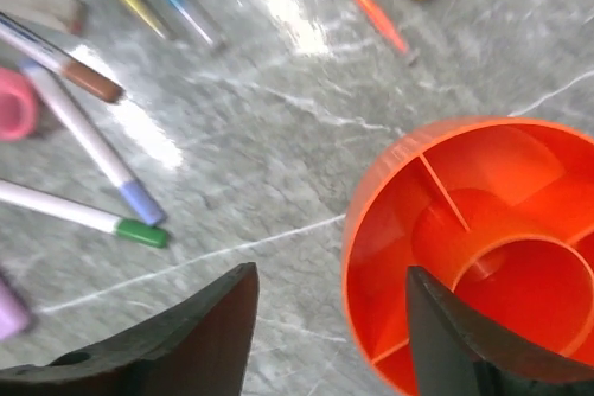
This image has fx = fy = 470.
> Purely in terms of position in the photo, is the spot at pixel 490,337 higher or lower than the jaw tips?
lower
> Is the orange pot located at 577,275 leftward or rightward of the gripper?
right
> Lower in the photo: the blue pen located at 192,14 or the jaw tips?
the jaw tips
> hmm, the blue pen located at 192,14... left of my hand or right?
left
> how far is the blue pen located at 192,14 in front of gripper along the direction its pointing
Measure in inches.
8
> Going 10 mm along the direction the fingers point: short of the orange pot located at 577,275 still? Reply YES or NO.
YES
